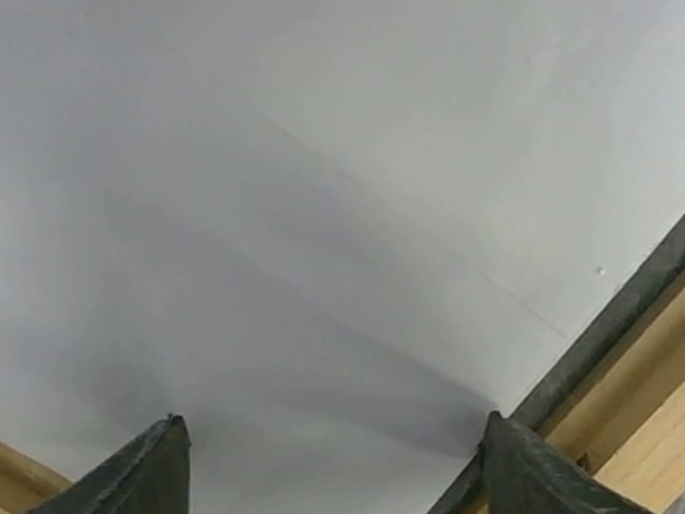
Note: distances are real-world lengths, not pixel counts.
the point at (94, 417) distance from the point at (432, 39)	8.9 cm
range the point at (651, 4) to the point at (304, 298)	7.2 cm
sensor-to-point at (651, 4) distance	13.1 cm
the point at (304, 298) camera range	14.5 cm
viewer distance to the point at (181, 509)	13.5 cm
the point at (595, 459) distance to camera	14.2 cm
